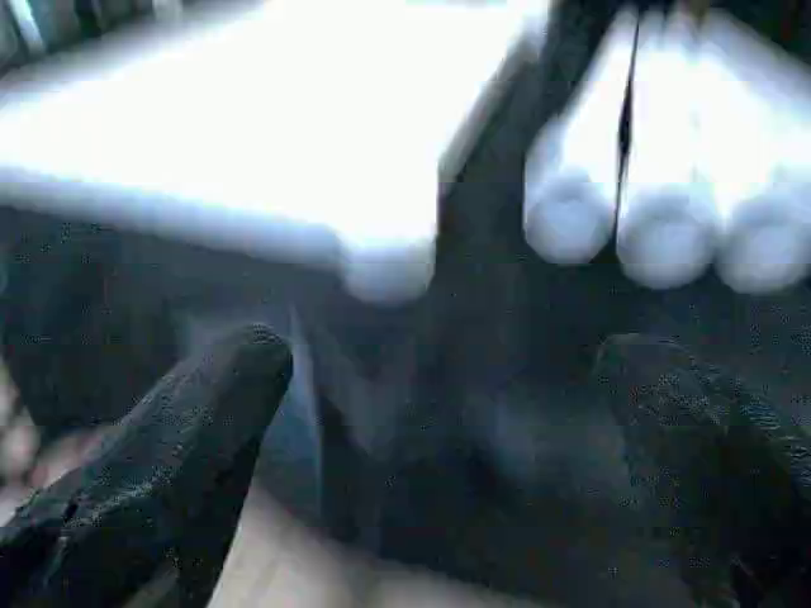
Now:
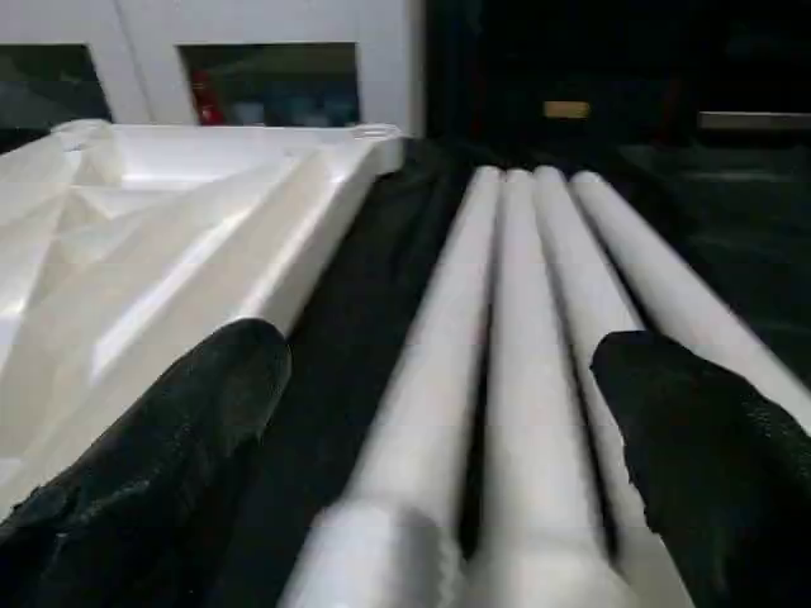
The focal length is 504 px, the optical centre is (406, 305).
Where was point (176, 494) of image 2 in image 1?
on the gripper
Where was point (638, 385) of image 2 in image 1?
on the gripper
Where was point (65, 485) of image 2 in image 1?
on the gripper
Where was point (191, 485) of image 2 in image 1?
on the gripper
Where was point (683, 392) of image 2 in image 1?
on the gripper
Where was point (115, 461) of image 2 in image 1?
on the gripper
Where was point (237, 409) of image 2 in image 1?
on the gripper
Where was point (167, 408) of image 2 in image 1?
on the gripper
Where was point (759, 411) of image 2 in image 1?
on the gripper
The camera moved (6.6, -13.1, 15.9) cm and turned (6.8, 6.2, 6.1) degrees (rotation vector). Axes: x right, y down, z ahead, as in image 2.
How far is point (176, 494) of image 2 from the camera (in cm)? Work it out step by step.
Same point in image 1: it moves with the camera, so can't triangulate
Estimated depth: about 6.2 cm
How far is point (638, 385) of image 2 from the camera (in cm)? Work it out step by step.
Same point in image 1: it moves with the camera, so can't triangulate
Estimated depth: about 8.3 cm
